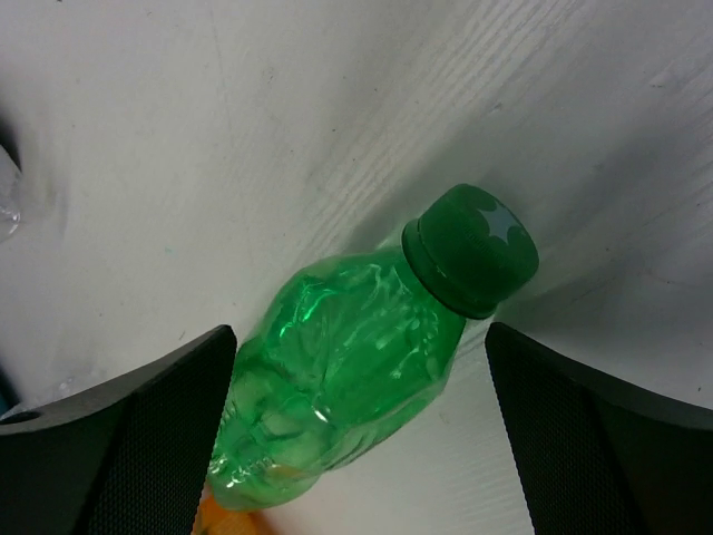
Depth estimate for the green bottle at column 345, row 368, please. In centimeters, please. 12.5 centimeters
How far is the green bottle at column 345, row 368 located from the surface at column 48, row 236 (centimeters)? 22.7 centimeters
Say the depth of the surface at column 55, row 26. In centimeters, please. 18.1 centimeters
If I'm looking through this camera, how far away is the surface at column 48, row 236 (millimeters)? 254 millimeters
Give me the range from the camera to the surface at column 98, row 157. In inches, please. 8.1 inches
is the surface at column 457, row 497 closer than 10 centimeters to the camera no
